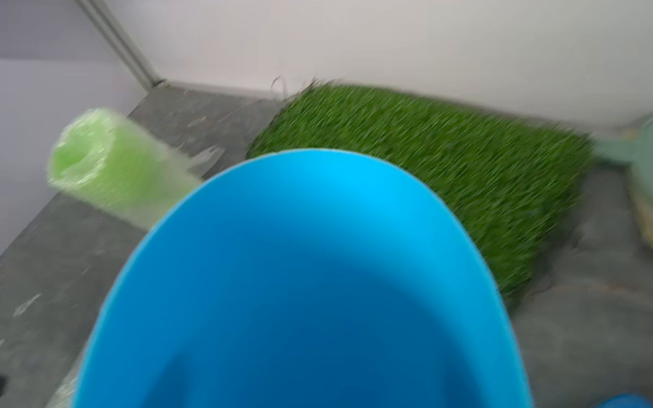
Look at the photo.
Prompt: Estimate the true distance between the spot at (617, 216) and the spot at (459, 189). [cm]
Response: 13.4

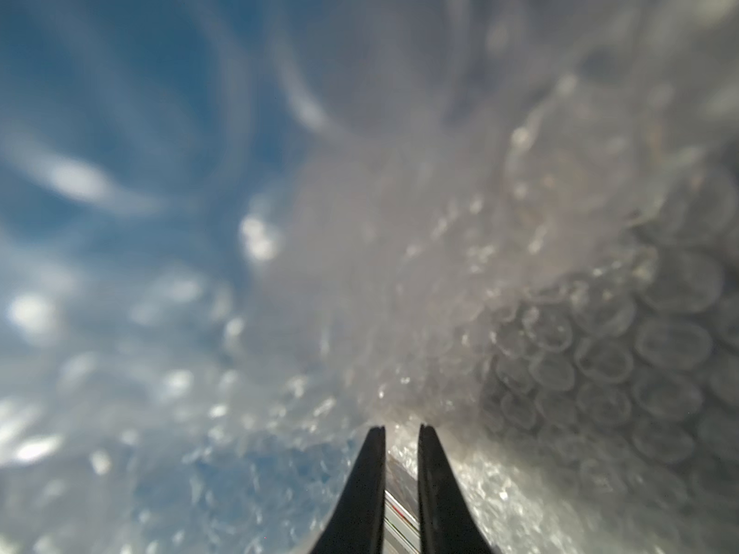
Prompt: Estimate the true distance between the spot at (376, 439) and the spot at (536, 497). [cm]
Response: 4.8

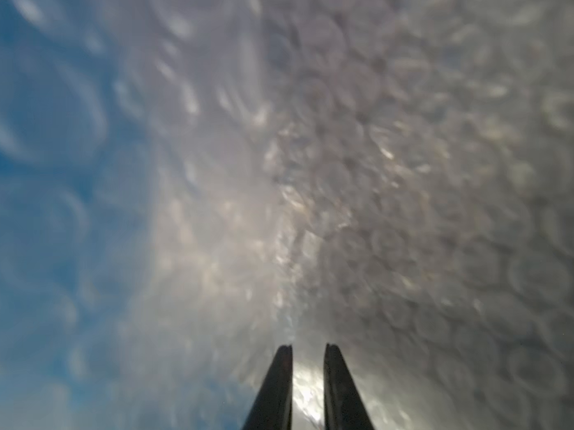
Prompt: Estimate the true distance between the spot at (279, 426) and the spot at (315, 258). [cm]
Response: 4.9

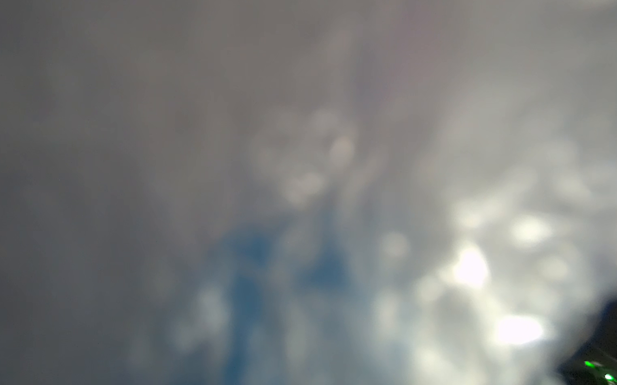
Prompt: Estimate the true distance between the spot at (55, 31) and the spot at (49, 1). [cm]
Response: 0.9

